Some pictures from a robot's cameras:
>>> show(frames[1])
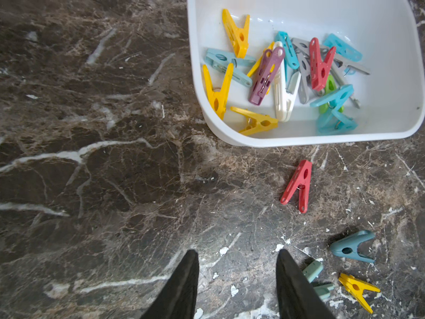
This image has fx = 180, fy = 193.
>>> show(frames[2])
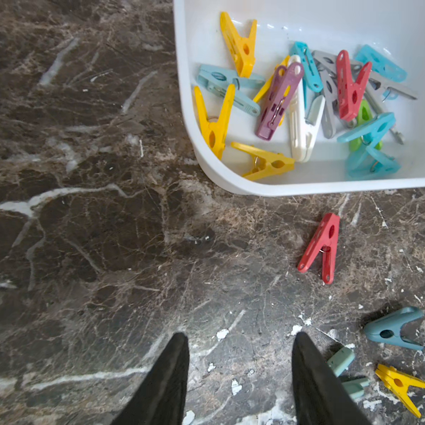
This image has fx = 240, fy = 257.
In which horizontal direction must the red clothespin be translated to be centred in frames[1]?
Left.
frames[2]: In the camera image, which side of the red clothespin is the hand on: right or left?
Left.
